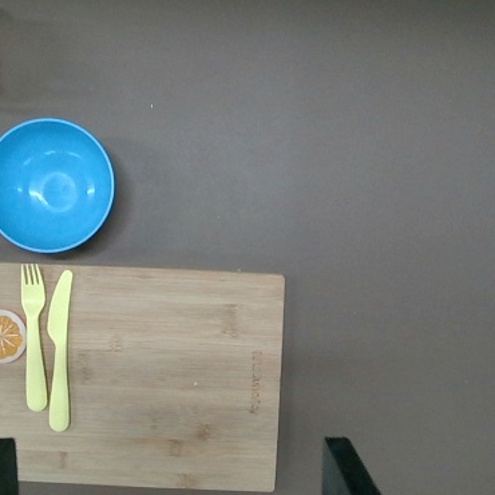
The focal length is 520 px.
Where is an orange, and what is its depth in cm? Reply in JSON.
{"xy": [2, 333], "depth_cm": 55.7}
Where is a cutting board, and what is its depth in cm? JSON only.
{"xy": [177, 348], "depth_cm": 56.1}
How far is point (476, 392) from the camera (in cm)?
57.2
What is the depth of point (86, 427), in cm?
56.2
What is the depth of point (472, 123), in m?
0.57
